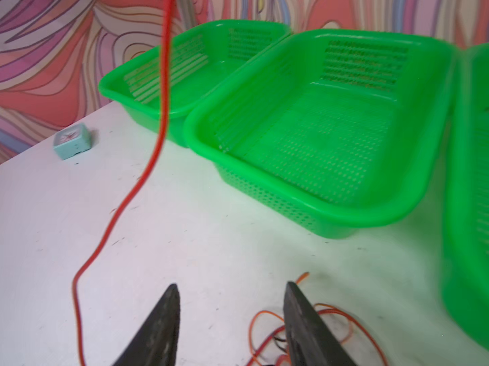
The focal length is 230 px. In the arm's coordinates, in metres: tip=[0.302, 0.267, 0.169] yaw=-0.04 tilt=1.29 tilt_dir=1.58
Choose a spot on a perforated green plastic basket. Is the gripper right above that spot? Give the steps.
Perforated green plastic basket: at (318, 129)
Where the gripper would land: (251, 362)
Offset right in the image ≈ 0.140 m
Offset up in the image ≈ 0.288 m
Image right, in the arm's axes = (cos(yaw), sin(yaw)) = (cos(-0.04), sin(-0.04)) = (0.999, -0.040)
Image up, in the arm's axes = (-sin(yaw), cos(yaw)) = (0.040, 0.999)
Move = offset right × image right + offset up × image up = 0.140 × (0.999, -0.040) + 0.288 × (0.040, 0.999) = (0.151, 0.282) m
Target = tip + move = (0.302, 0.267) + (0.151, 0.282) = (0.453, 0.549) m
Length of the move = √(0.151² + 0.282²) = 0.320 m
Lined up (within 0.02 m)? 0.320 ≥ 0.02, so no
